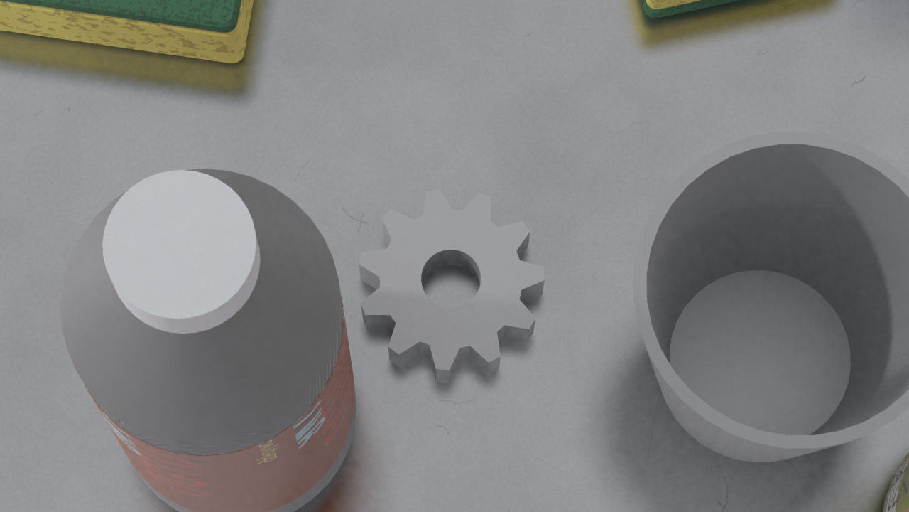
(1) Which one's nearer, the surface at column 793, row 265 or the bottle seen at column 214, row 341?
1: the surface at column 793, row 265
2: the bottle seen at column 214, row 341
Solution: 2
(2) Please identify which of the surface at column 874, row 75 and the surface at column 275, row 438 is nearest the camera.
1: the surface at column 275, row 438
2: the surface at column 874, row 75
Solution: 1
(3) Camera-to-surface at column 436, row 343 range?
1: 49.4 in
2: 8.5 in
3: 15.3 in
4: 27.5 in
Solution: 4
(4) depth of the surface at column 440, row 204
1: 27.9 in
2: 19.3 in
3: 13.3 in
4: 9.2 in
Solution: 1
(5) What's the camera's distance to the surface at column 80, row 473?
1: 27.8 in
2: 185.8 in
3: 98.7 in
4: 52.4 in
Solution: 1
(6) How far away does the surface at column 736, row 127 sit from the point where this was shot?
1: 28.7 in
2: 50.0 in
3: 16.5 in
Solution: 1
